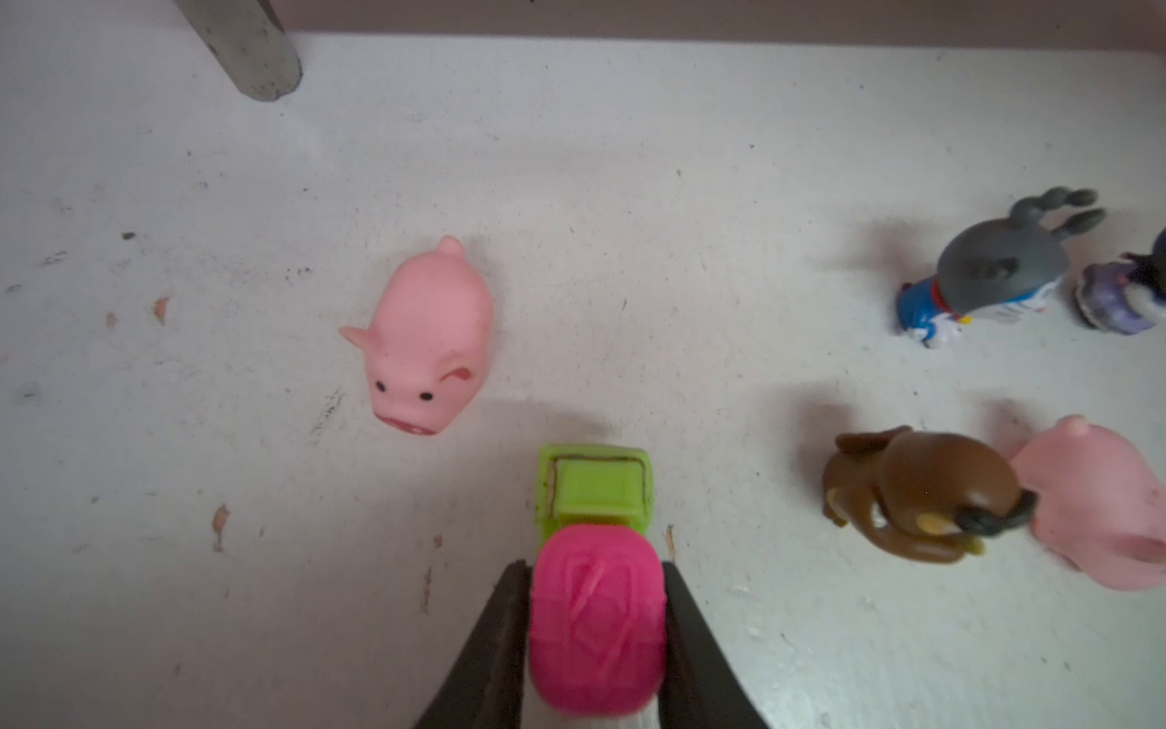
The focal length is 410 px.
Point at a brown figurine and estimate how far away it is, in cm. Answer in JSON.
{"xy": [929, 492], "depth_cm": 9.5}
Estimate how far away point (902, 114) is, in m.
0.184
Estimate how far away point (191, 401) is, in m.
0.114
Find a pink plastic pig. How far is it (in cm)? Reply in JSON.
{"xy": [422, 342], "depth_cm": 10.3}
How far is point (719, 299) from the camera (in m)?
0.145
